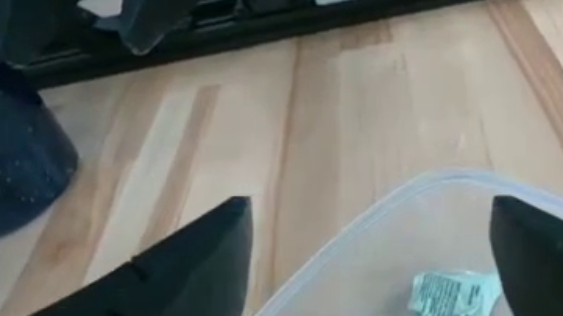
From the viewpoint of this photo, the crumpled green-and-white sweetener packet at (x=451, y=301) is 191 millimeters away.
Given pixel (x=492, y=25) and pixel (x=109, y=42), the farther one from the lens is pixel (x=109, y=42).
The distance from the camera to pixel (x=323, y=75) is 339 millimeters.
